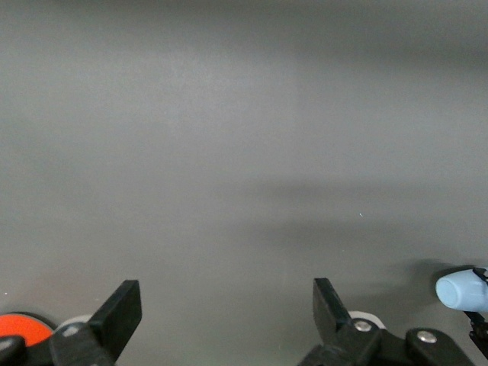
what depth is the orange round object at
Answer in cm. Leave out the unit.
57.6
